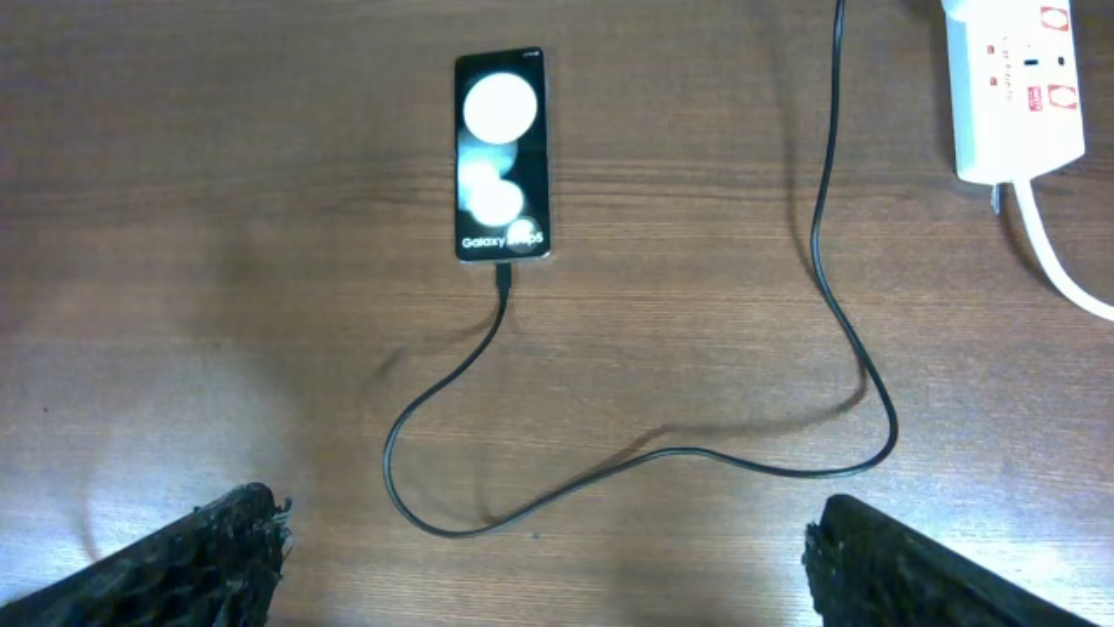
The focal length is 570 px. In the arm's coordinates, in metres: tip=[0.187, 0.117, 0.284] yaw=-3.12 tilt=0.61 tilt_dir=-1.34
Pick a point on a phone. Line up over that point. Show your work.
Phone: pixel (505, 225)
Spot straight below the gripper: (613, 436)
Offset right in the image ≈ -0.078 m
Offset up in the image ≈ 0.151 m
Image right, in the arm's axes = (cos(yaw), sin(yaw)) = (cos(-3.12), sin(-3.12)) = (-1.000, -0.022)
Image up, in the arm's axes = (-sin(yaw), cos(yaw)) = (0.022, -1.000)
Move = offset right × image right + offset up × image up = -0.078 × (-1.000, -0.022) + 0.151 × (0.022, -1.000) = (0.081, -0.149) m
New position = tip + move = (0.187, 0.117) + (0.081, -0.149) = (0.268, -0.032) m
Length of the move = √(0.081² + (-0.149)²) = 0.170 m
Already lined up (within 0.02 m)? 0.170 ≥ 0.02, so no
